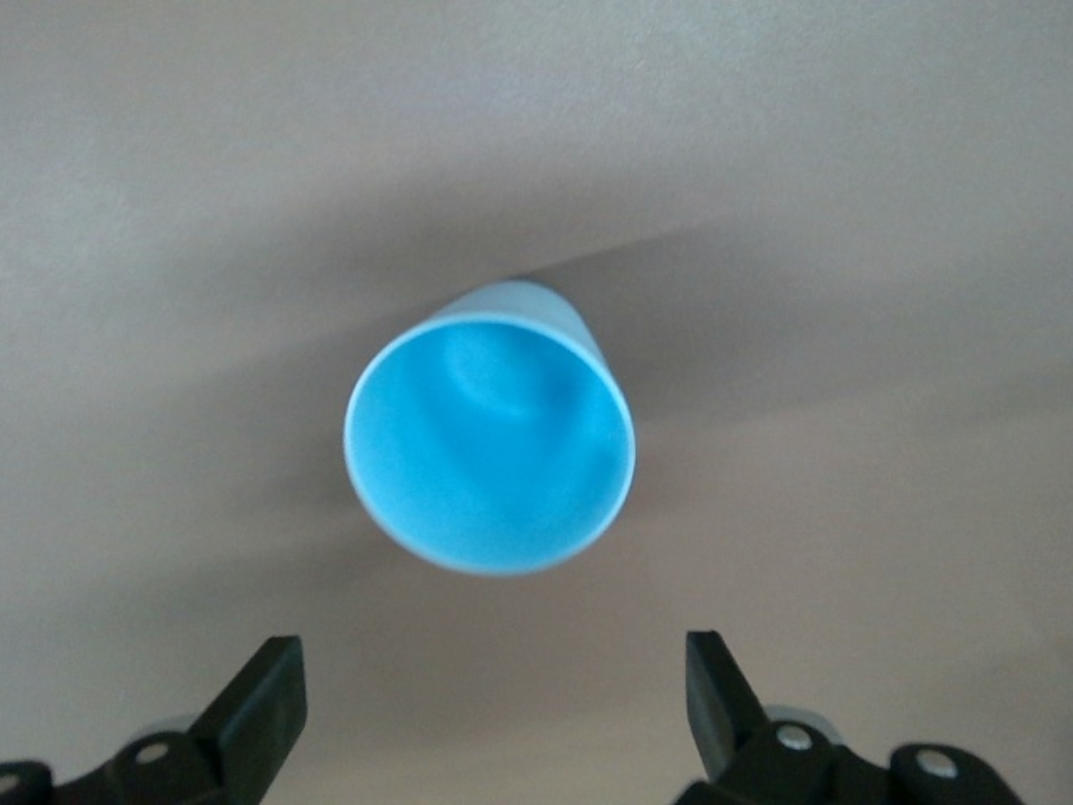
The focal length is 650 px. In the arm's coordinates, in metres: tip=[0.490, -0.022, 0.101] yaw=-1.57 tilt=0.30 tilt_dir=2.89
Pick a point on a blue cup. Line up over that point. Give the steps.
Blue cup: pixel (490, 448)
Spot straight below the gripper: (509, 576)
Gap right in the image ≈ -0.012 m
Gap up in the image ≈ 0.013 m
Image right, in the arm's axes = (cos(yaw), sin(yaw)) = (cos(-1.57), sin(-1.57)) = (0.001, -1.000)
Image up, in the arm's axes = (-sin(yaw), cos(yaw)) = (1.000, 0.001)
Move = gap right · image right + gap up · image up = -0.012 · (0.001, -1.000) + 0.013 · (1.000, 0.001) = (0.013, 0.012) m
Target = tip + move = (0.490, -0.022) + (0.013, 0.012) = (0.503, -0.010) m
Length of the move = √(0.013² + 0.012²) = 0.018 m
Lined up before the move (within 0.02 m)? 0.018 < 0.02, so yes
